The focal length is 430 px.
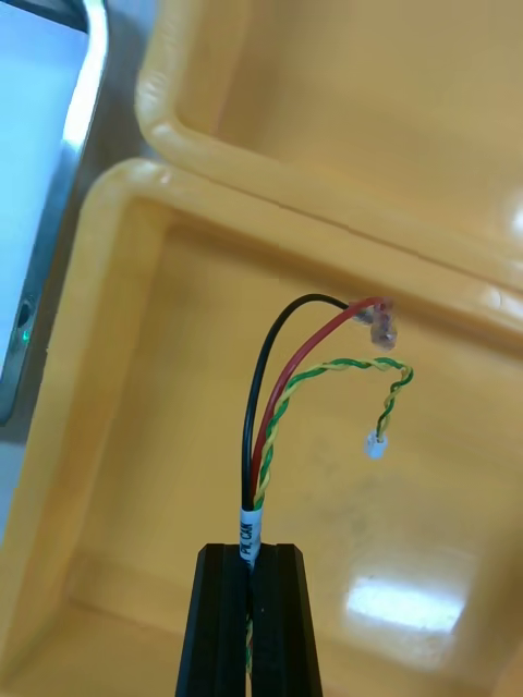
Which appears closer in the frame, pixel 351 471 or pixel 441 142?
pixel 441 142

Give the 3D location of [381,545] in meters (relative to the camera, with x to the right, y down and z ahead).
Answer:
(0.082, 0.125, 0.272)

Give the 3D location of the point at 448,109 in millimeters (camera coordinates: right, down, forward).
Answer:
(101, -123, 219)

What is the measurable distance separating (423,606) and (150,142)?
1.029 ft

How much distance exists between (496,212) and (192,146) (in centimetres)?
16.5

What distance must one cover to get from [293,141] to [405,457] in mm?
193

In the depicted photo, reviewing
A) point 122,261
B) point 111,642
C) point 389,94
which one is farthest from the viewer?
point 111,642

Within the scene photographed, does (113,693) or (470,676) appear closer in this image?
(113,693)

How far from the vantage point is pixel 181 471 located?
0.268 meters

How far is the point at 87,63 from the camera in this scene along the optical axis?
19.7cm

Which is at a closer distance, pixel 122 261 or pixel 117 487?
pixel 122 261

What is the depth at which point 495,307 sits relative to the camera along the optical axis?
177 mm

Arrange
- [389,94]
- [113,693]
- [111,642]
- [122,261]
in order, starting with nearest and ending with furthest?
[122,261], [389,94], [113,693], [111,642]

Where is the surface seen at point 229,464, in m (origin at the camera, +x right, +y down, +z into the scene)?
(-0.014, 0.072, 0.265)

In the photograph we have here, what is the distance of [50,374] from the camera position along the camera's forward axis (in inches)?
7.52

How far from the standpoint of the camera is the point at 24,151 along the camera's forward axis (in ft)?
0.768

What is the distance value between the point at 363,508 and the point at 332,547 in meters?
0.033

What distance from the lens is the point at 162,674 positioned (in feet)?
0.885

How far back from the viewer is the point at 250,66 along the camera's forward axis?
0.220 metres

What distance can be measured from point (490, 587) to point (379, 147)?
0.915 feet

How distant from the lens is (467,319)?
0.616 feet

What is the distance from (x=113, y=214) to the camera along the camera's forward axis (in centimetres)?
17.5

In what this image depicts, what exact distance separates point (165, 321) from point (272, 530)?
0.486ft
